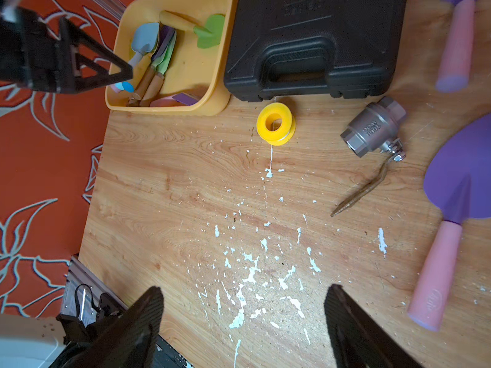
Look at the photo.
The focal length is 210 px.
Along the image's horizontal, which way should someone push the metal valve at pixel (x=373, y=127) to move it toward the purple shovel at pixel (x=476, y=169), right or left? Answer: Right.
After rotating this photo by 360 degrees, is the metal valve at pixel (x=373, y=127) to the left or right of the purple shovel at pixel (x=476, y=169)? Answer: Left.
